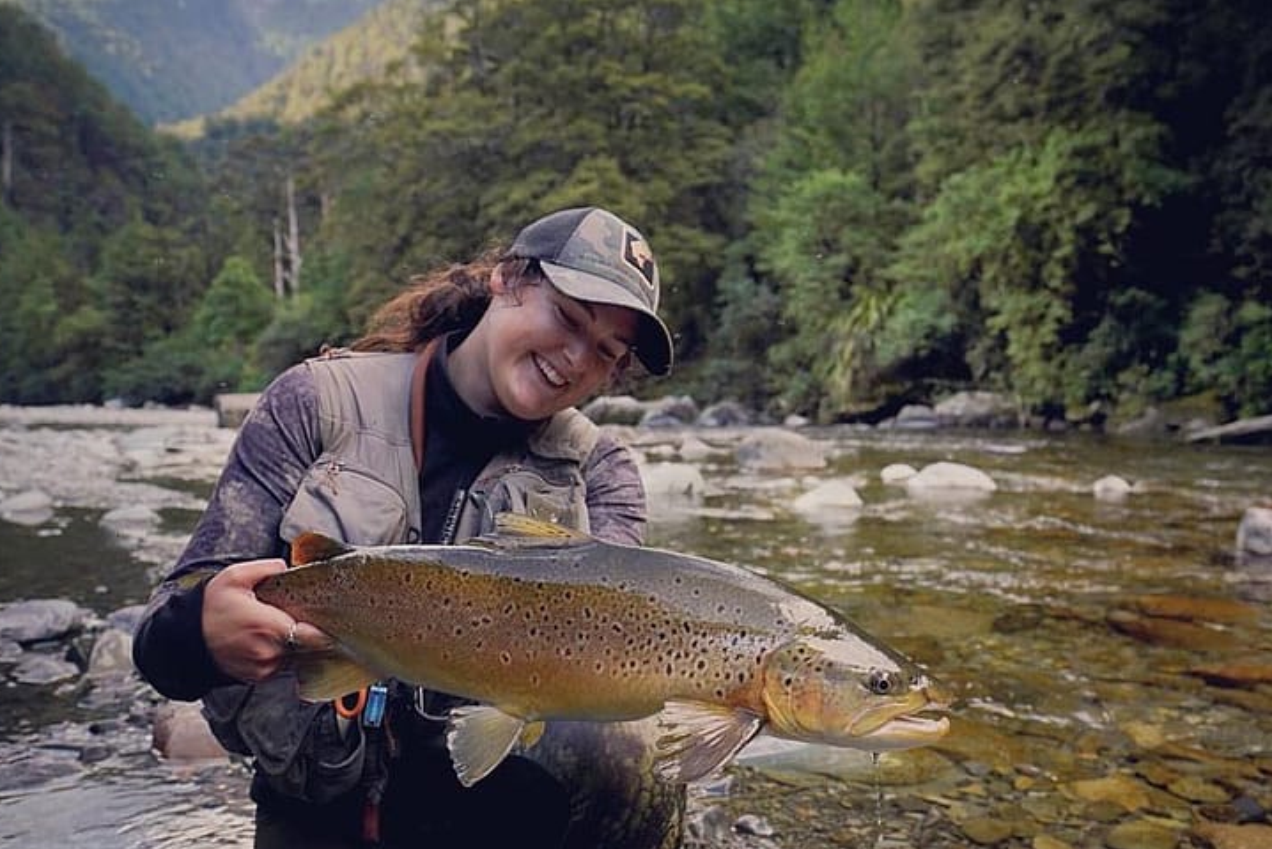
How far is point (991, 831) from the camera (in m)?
3.318
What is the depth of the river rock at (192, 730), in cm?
382.0
